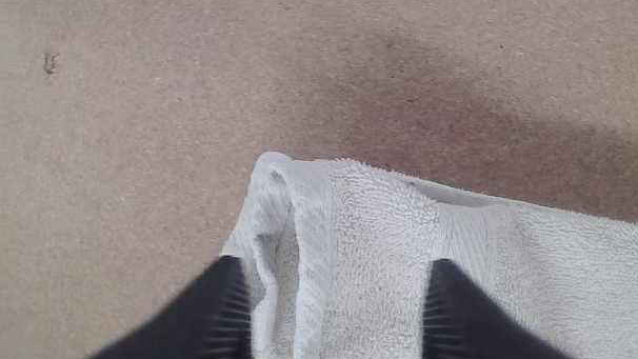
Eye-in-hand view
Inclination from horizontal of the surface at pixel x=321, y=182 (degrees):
13
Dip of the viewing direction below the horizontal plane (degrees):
80
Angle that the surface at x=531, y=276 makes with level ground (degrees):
35
